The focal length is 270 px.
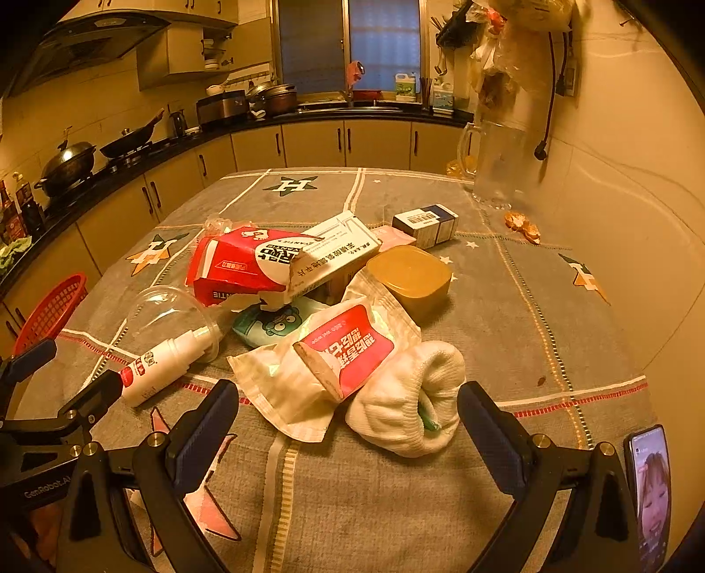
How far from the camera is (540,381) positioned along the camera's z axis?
0.166m

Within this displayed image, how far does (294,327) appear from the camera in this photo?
19.1cm

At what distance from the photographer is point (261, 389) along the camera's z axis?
0.143 meters

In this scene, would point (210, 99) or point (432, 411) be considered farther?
point (210, 99)

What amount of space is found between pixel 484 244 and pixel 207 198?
48.6 cm

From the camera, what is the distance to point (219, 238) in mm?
184

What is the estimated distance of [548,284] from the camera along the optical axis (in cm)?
25.0

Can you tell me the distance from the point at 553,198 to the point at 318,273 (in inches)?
25.81

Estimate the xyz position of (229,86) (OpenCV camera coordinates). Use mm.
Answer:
(-921, -1707, 1450)

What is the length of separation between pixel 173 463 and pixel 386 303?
167 millimetres

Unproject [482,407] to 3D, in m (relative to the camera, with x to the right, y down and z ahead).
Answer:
(0.049, 0.038, 0.085)

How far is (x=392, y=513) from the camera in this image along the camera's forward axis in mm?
112

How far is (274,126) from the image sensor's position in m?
1.273

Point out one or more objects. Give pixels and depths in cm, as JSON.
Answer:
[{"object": "red label", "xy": [360, 348], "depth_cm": 16.4}, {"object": "rolled white sock", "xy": [409, 410], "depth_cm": 11.9}, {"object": "torn red-and-white cardboard carton", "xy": [240, 264], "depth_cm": 17.3}]

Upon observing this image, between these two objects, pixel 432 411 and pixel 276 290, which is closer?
pixel 432 411

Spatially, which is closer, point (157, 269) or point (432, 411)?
point (432, 411)

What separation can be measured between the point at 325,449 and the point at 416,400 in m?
0.063

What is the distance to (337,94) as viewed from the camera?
5.011ft
